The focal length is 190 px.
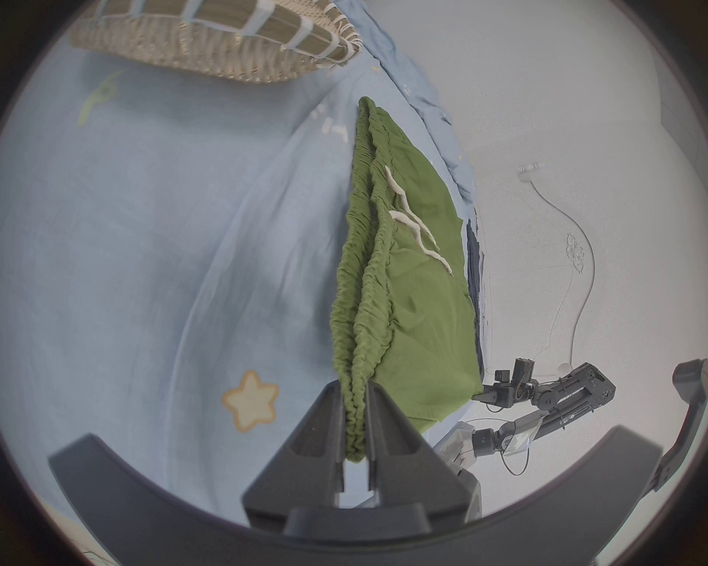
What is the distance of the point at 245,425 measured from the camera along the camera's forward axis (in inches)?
3.42

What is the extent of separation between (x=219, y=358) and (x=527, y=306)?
1.153 metres

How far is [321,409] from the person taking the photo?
6.7 cm

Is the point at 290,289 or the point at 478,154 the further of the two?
the point at 478,154

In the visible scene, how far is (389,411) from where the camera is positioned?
0.219ft

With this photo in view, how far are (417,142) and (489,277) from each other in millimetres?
870

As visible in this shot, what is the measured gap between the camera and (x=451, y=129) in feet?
2.063

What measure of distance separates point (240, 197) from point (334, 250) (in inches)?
3.16

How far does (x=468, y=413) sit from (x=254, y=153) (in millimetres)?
1013

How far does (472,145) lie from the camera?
131.6cm

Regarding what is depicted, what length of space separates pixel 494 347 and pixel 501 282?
0.347m

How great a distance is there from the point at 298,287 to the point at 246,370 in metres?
0.062

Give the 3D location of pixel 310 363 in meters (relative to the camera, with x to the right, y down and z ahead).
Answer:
(-0.030, 0.057, 0.127)

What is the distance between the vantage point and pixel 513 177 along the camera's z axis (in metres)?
0.969

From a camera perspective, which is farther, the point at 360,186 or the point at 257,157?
the point at 360,186

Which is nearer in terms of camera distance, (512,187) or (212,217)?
(212,217)

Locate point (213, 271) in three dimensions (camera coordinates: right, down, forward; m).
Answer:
(-0.074, -0.006, 0.087)

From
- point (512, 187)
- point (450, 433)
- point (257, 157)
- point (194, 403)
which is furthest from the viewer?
point (512, 187)

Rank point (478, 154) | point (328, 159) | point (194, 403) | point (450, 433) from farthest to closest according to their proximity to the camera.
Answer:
point (478, 154) > point (450, 433) > point (328, 159) > point (194, 403)

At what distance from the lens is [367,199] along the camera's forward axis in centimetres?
16.4

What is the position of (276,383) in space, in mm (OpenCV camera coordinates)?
(-49, 63, 106)

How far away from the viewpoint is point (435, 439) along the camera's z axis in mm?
312

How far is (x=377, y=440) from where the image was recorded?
0.053 metres
